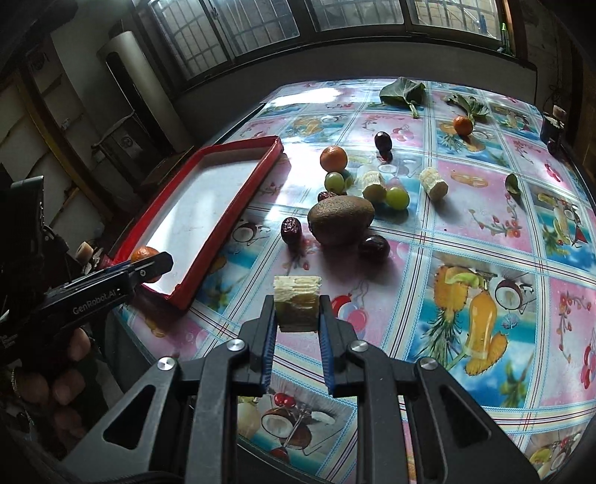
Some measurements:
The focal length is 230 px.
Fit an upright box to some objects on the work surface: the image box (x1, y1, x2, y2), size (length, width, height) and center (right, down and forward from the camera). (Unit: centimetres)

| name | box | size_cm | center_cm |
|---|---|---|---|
| dark purple grape | [358, 235, 390, 262] | [2.5, 2.0, 2.1] | [6.7, 0.8, 19.1] |
| green grape | [385, 187, 410, 210] | [2.2, 1.7, 2.0] | [10.3, -4.3, 21.8] |
| dark purple grape | [280, 217, 302, 246] | [2.6, 1.9, 1.9] | [-0.4, -0.9, 23.2] |

